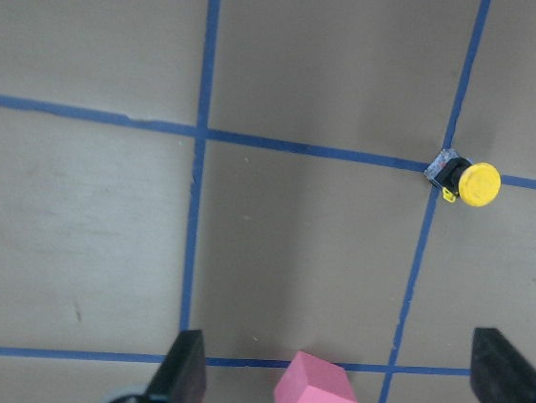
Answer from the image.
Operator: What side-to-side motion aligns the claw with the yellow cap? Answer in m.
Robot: Right by 0.134 meters.
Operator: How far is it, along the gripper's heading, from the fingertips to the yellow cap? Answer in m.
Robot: 0.239 meters.
